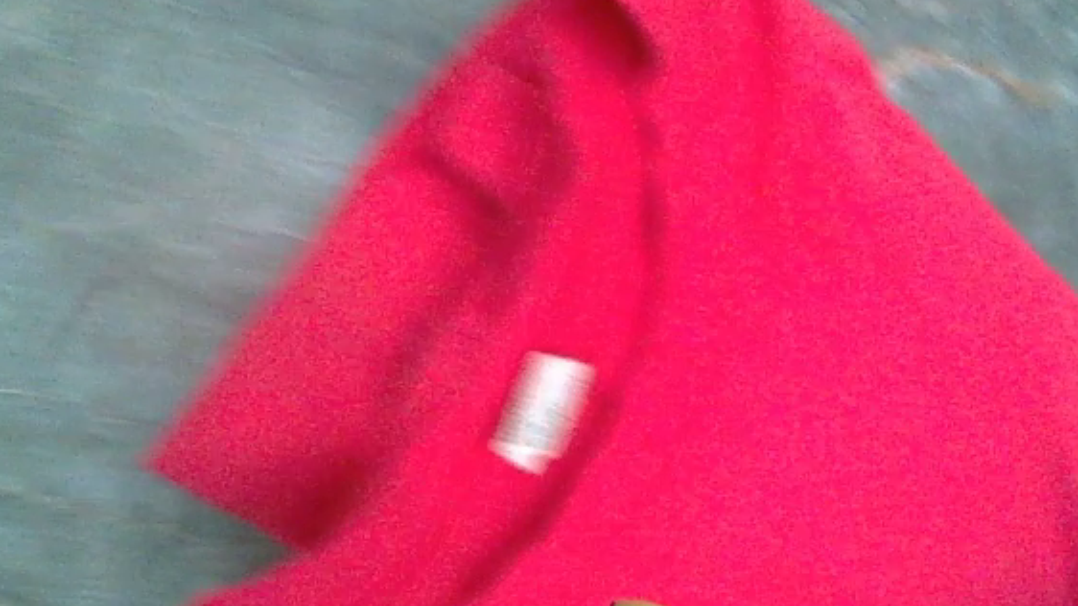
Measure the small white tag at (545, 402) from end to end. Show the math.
Actual size ≈ 3.0 cm
Edge pixels: (519, 469), (564, 357)
Apparent size = √((564 - 519)² + (469 - 357)²) = 121 px
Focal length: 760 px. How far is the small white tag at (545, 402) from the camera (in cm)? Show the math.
Distance from the camera = focal length · actual size / apparent size = 760 · 3.0 / 121 = 18.8 cm
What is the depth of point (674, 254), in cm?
19.1
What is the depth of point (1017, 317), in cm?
22.8
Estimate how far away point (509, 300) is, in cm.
17.9
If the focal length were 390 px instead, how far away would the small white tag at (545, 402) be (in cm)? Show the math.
Distance from the camera = focal length · actual size / apparent size = 390 · 3.0 / 121 = 9.7 cm
